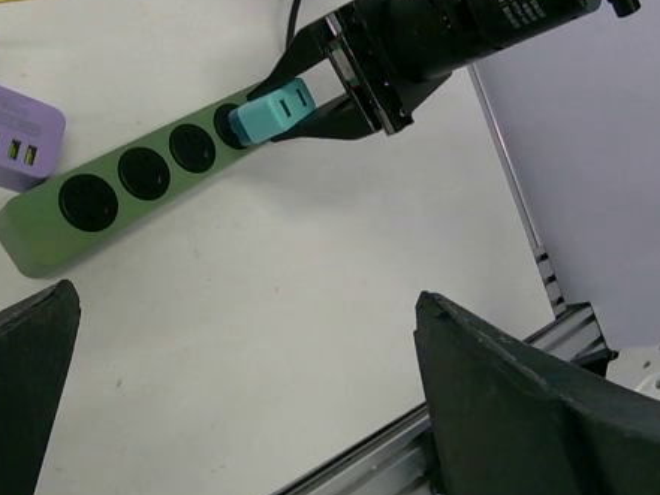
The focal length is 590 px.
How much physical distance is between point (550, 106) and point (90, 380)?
0.66 meters

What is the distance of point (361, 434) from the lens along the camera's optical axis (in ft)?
1.60

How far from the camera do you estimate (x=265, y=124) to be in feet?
1.26

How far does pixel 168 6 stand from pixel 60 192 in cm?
20.6

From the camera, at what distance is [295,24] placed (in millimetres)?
543

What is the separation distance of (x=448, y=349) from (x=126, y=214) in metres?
0.28

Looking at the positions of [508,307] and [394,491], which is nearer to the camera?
[394,491]

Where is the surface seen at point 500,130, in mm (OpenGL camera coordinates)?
(233, 162, -831)

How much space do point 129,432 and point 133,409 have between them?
1.5 centimetres

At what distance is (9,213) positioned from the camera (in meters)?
0.31

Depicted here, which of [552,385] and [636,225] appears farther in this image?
[636,225]

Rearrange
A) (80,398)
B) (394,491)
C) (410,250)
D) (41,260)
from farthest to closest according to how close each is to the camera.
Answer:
(410,250), (394,491), (80,398), (41,260)

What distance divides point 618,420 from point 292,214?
42.6cm

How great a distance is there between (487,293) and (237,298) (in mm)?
327

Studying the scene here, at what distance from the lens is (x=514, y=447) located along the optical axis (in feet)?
0.31

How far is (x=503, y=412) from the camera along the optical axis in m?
0.10

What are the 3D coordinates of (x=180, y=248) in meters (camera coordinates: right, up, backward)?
(-0.107, -0.001, -0.412)

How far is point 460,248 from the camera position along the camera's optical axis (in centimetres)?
64.4

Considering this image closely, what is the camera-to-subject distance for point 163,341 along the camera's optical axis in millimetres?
387

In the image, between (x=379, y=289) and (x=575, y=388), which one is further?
(x=379, y=289)

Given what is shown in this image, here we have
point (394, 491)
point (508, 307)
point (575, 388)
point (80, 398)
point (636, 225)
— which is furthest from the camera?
point (636, 225)

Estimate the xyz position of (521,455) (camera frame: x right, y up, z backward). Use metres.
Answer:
(0.029, -0.031, -0.092)

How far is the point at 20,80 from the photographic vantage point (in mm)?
360
